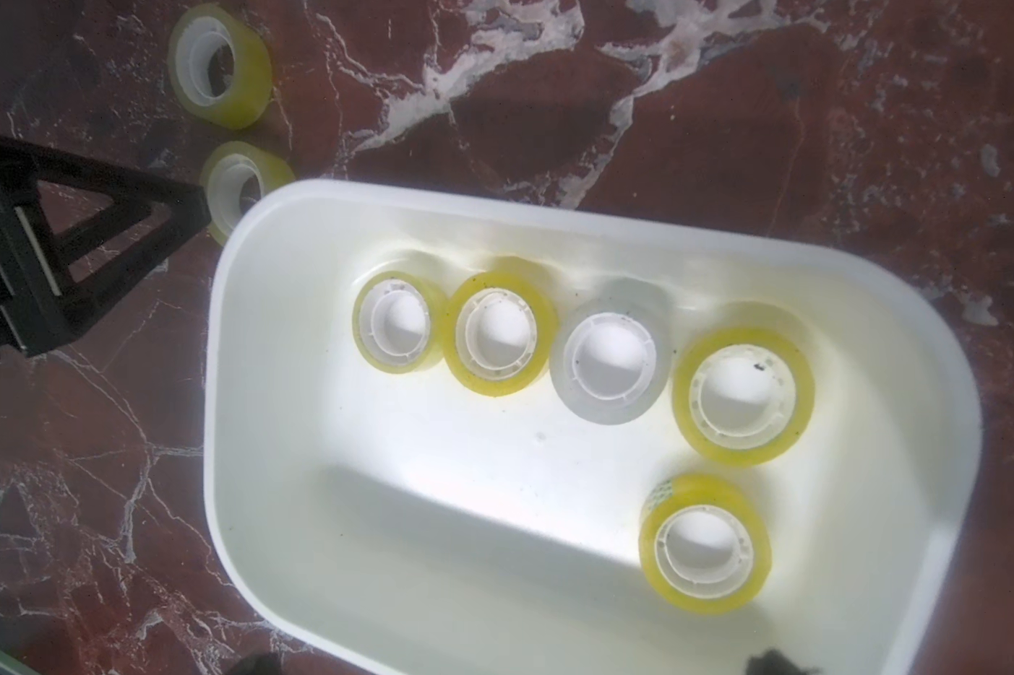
Q: Tell me the width of the tape roll at 702,538 in the real world. Round it. Don't use digits.
A: Five centimetres.
Q: Report the depth value at the tape roll at 702,538. Round it. Don't use digits.
A: Twenty-one centimetres.
